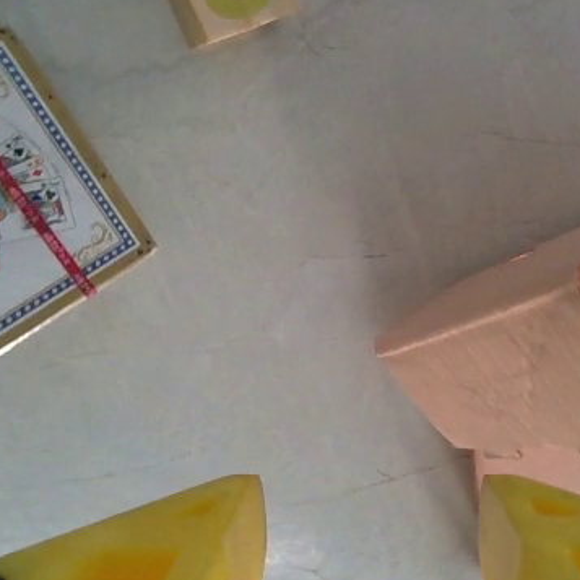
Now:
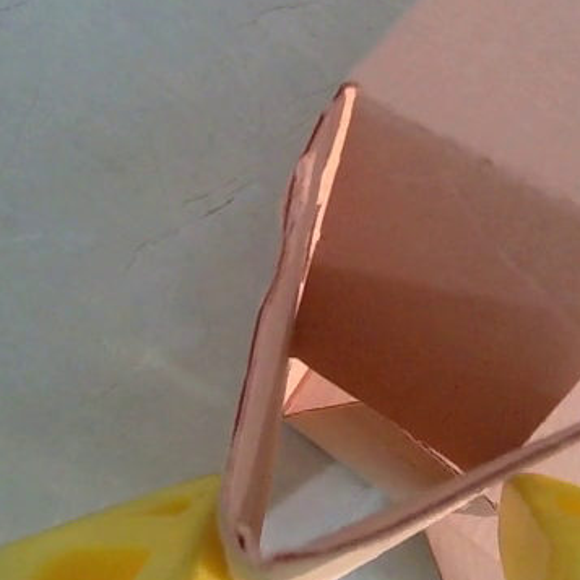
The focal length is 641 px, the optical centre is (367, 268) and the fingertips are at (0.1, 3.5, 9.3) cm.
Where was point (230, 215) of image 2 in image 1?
[378, 266]
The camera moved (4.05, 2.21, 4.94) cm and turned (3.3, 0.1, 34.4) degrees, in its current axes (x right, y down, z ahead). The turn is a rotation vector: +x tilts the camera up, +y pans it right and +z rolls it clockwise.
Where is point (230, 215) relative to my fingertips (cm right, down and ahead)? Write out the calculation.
Same point in image 1: (378, 266)
Lens distortion: small
Corrected for the turn = (378, 266) rotated by (-3.3, -0.1, -34.4) degrees = (385, 295)
Shift in x = 385 - 230 = 155 px
Pixels from centre = 385 - 367 = 18 px
Depth = (focal length * move right - pixels from centre * move ahead) / shift = (641 * 4.05 - 18 * 4.94) / 155 = (2596.05 - 88.92) / 155 = 2507.13 / 155 = 16.2 cm
Right of the camera = (x - centre x) * depth / focal length = (230 - 367) * 16.2 / 641 = -3.5 cm
Down from the camera = (y - centre y) * depth / focal length = (215 - 268) * 16.2 / 641 = -1.3 cm
From the fingertips = (right, down, depth) - fingertips = (-3.5, -1.3, 16.2) - (0.1, 3.5, 9.3) = (-3.6, -4.8, 6.9) cm
Between the fingers? no
